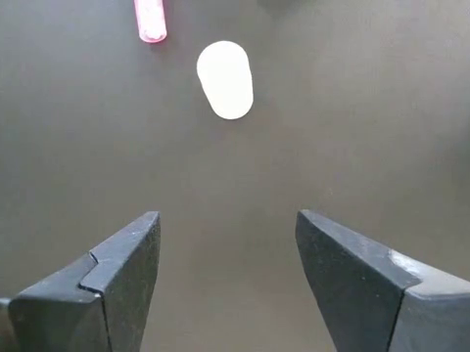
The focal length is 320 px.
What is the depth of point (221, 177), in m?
0.244
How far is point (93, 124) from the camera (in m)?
0.272
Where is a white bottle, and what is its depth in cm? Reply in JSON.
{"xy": [225, 79], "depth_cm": 19.3}
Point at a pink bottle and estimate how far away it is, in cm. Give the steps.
Location: (151, 20)
Opposite edges: (137, 22), (164, 19)
Size in pixels = sqrt((164 - 137)^2 + (22 - 19)^2) = 27 px
Actual size: about 2.3 cm
Depth = focal length * actual size / size in pixels = 320 * 2.3 / 27 = 27.3 cm
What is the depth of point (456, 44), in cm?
22.8
